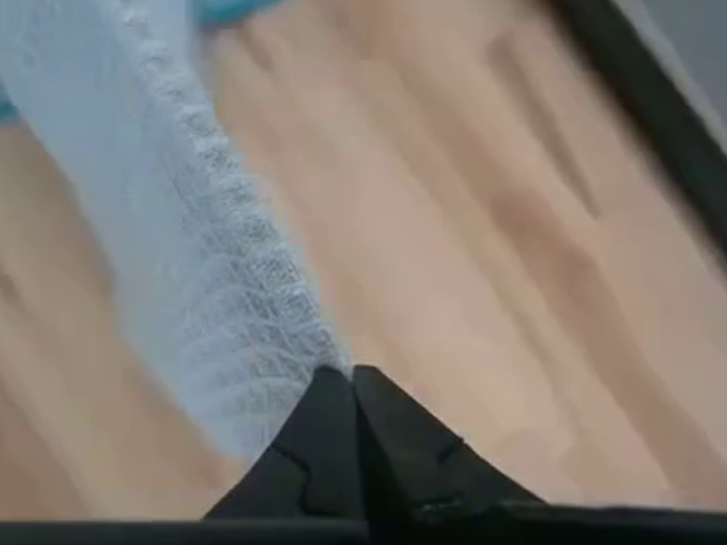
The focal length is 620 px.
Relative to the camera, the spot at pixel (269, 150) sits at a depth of 0.284 metres.
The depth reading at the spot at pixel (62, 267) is 0.251 metres.
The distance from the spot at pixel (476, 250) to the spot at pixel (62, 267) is 0.189 metres.
